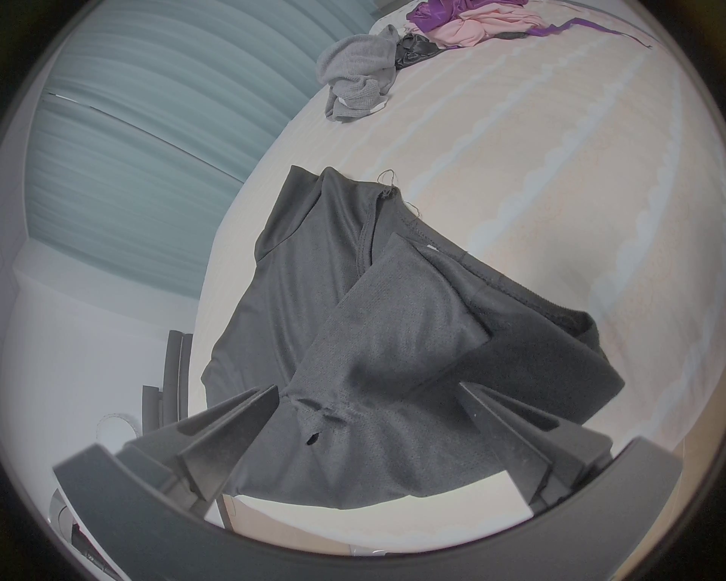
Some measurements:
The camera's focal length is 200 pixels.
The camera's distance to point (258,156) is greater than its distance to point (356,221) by 97.6 centimetres.
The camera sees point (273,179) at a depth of 48.7 centimetres.
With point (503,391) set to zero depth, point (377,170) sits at 11.9 centimetres.
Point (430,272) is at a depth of 11.7 centimetres.
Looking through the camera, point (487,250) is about 10.9 centimetres away.
